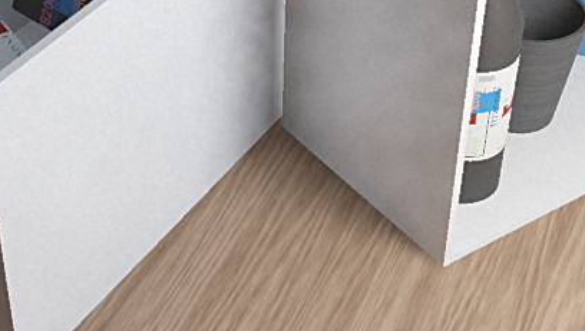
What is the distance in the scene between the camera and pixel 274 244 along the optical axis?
901mm

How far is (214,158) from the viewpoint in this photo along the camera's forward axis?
0.933m

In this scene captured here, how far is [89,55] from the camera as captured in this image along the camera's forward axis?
737mm

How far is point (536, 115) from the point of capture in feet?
3.227

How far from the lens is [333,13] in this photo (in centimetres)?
88.5
